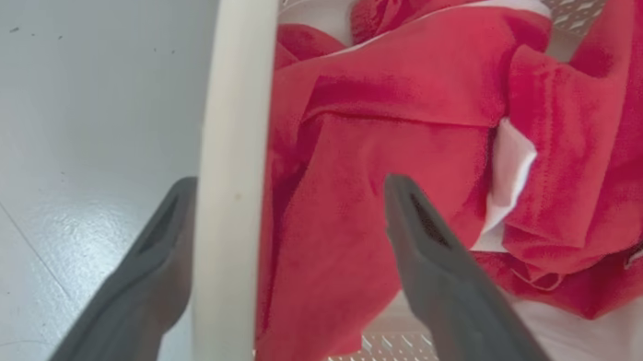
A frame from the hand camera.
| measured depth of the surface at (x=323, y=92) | 141 mm |
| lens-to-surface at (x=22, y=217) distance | 201 mm |
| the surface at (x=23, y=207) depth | 201 mm |
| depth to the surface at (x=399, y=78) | 141 mm |
